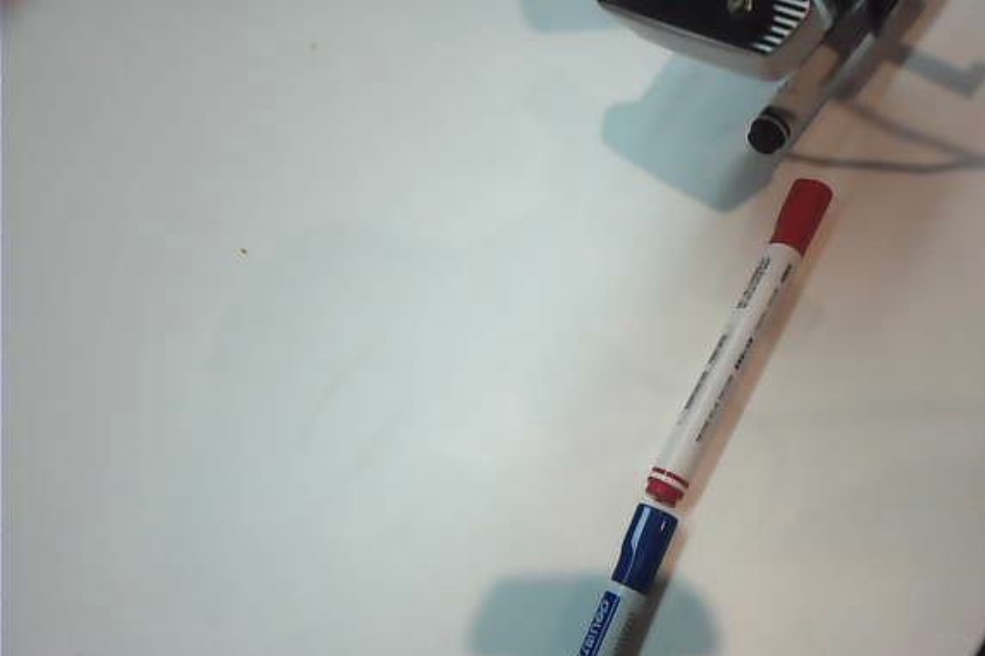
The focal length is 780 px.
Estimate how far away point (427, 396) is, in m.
0.336
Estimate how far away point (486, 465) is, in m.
0.322
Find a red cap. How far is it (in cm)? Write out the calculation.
Location: (805, 205)
Edge pixels: (786, 243), (817, 180)
Apparent span = sqrt((817 - 786)^2 + (243 - 180)^2) = 70 px
Real span: about 2.9 cm
Distance from the camera = focal length * real span / apparent span = 780 * 2.9 / 70 = 32.3 cm
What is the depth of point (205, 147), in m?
0.398
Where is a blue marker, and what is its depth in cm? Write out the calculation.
Location: (607, 641)
Edge pixels: (585, 636), (624, 653)
Apparent span = sqrt((624 - 585)^2 + (653 - 636)^2) = 43 px
Real span: about 1.6 cm
Distance from the camera = focal length * real span / apparent span = 780 * 1.6 / 43 = 29.0 cm
